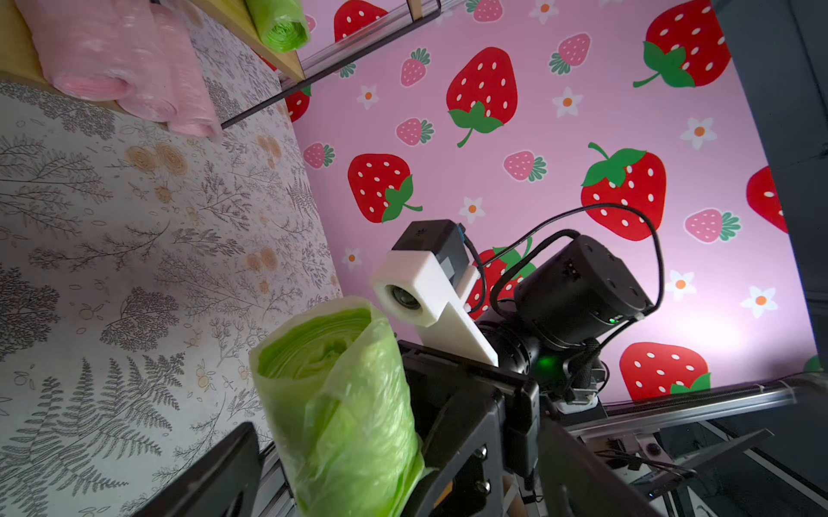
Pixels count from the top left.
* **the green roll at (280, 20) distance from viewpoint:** 28.9cm
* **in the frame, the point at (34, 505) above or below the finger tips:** Below
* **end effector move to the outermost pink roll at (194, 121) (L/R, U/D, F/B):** Left 25.5cm / up 7.9cm / forward 32.9cm
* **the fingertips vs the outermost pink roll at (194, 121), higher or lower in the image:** Lower
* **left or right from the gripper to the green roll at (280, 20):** Left
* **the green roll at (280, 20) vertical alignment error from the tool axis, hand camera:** Up 16.5cm
